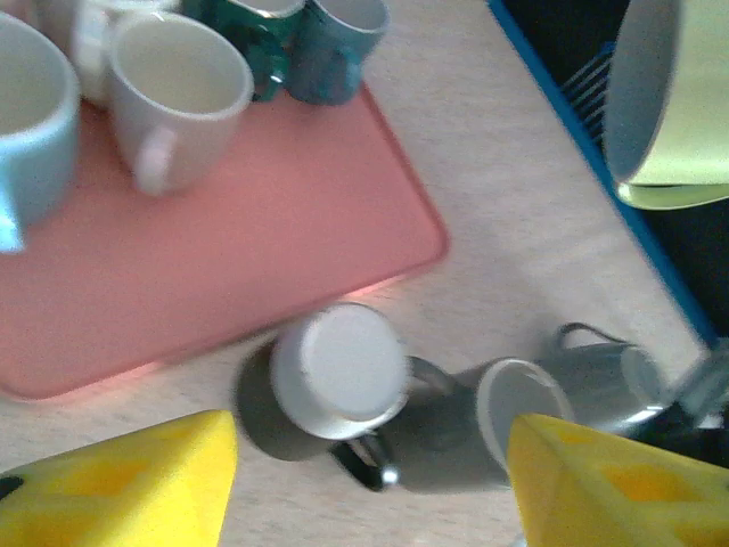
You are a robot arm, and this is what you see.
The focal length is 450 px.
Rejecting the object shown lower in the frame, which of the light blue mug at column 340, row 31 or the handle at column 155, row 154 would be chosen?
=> The light blue mug.
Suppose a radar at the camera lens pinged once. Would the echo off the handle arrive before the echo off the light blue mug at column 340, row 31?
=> Yes.
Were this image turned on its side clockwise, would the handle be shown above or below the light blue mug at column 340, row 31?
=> Above.
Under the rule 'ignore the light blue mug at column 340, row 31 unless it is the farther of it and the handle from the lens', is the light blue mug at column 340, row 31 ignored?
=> No.
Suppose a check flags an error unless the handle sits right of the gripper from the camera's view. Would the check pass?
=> No.
